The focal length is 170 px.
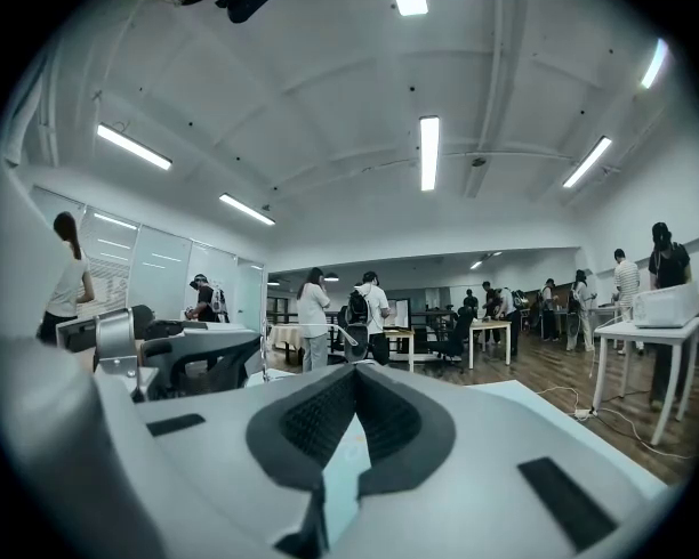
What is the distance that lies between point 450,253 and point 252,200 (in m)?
4.745

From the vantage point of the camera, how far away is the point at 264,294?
4.782 meters

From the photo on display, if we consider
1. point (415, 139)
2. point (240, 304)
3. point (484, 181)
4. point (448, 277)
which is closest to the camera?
point (415, 139)

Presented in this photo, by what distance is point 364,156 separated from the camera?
2787 mm

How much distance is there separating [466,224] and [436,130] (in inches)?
95.96

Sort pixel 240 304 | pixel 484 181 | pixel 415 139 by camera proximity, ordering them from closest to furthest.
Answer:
1. pixel 415 139
2. pixel 484 181
3. pixel 240 304

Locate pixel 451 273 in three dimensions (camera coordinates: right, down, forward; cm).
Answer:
(331.4, -21.0, 508.9)

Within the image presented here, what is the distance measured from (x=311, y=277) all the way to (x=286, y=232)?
10.276 feet

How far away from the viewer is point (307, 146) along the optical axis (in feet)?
8.591

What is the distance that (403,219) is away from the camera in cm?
364.4

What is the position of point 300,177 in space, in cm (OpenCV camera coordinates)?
(-105.6, -220.5, 335.7)

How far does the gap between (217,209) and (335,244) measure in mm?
3151

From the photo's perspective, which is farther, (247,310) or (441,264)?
(441,264)

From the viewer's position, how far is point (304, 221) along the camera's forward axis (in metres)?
4.648

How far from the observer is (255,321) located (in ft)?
14.641

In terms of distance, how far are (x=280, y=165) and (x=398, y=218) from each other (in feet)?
9.002

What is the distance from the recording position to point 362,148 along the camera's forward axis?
2619mm

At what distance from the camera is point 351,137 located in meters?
2.414

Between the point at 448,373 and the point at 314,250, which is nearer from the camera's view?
the point at 448,373

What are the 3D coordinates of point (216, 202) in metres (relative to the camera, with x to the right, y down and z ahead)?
(-3.316, -1.917, 3.499)

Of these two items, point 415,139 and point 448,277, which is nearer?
point 415,139

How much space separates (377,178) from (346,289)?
3.577 metres

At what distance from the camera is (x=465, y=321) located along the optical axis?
244.8 cm
